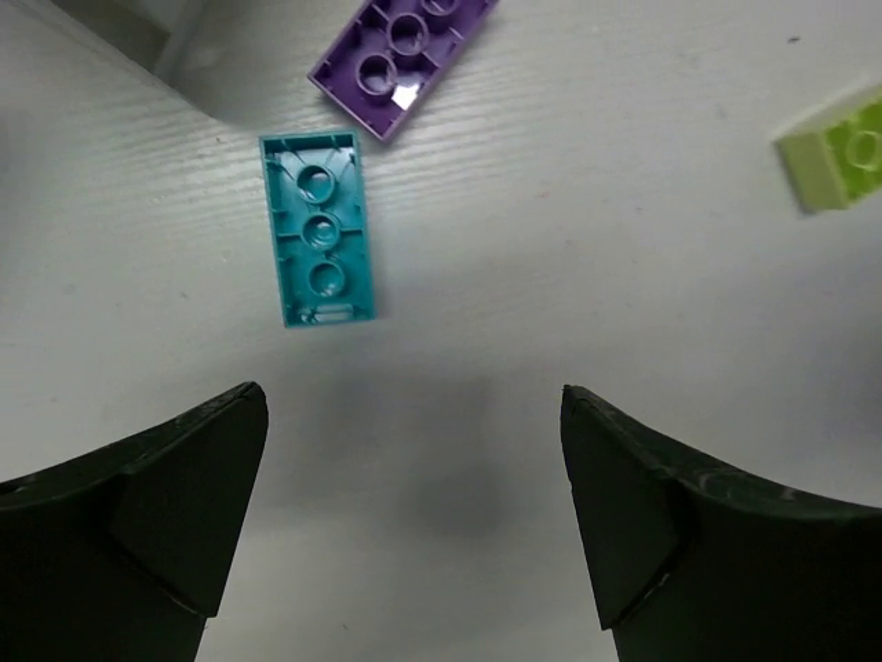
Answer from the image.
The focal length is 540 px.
Operator: If a right-to-left scan line sweeps across the photo, does it pass the gripper before or after the lime lego at <841, 152>? Return JSON.
Robot: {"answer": "after"}
Operator: If the teal lego at <320, 228> and the lime lego at <841, 152> got mixed up and traded places, where would the lime lego at <841, 152> sit relative to the teal lego at <320, 228> afterward, left or right? Return JSON.
Robot: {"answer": "left"}
